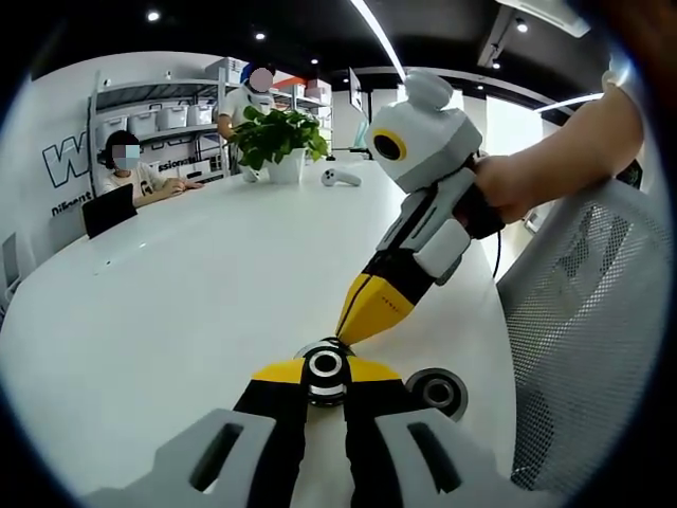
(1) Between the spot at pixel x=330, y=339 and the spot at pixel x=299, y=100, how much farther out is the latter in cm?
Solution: 300.8
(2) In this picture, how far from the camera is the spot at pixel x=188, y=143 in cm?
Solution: 210.2
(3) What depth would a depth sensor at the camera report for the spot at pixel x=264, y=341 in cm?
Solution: 16.0
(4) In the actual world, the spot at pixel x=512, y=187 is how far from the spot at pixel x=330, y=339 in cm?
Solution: 17.6
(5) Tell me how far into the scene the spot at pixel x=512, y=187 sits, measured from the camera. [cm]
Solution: 12.3
